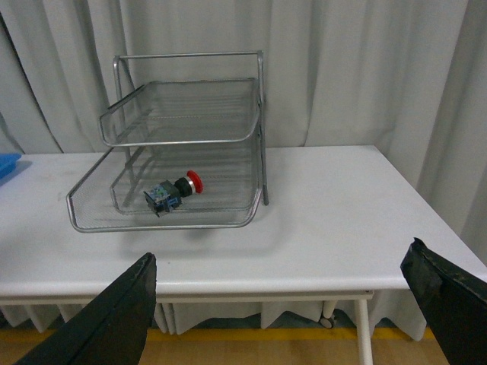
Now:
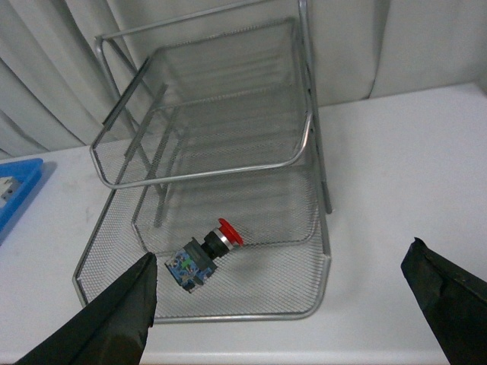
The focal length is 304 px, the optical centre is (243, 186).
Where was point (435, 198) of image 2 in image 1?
[341, 201]
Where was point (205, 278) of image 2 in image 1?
[172, 208]
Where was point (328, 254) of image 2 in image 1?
[261, 186]
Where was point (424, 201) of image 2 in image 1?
[333, 202]
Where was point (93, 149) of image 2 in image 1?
[99, 119]
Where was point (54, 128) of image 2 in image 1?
[41, 131]
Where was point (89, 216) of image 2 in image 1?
[61, 198]
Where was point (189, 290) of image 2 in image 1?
[158, 214]
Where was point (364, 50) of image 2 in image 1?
[300, 108]
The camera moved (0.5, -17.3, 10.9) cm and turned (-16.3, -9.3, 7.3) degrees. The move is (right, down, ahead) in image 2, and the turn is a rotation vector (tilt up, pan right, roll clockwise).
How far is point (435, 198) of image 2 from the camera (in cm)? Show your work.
Same point in image 1: (341, 201)
Lens distortion: small
Corrected for the turn = (341, 201) rotated by (16.3, 9.3, -7.3) degrees = (399, 93)
Parallax in y = 93 - 198 = -105 px
Pixels from centre = 93 - 186 = -93 px
Depth = (focal length · move down - pixels from centre · move ahead) / parallax = (304 · (-17.3) - (-93) · 10.9) / (-105) = (-5259.2 - (-1013.7)) / (-105) = -4245.5 / (-105) = 40.4 cm
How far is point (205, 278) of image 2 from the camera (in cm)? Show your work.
Same point in image 1: (172, 208)
Lens distortion: small
Corrected for the turn = (172, 208) rotated by (16.3, 9.3, -7.3) degrees = (220, 127)
Parallax in y = 127 - 278 = -151 px
Pixels from centre = 127 - 186 = -59 px
Depth = (focal length · move down - pixels from centre · move ahead) / parallax = (304 · (-17.3) - (-59) · 10.9) / (-151) = (-5259.2 - (-643.1)) / (-151) = -4616.1 / (-151) = 30.6 cm
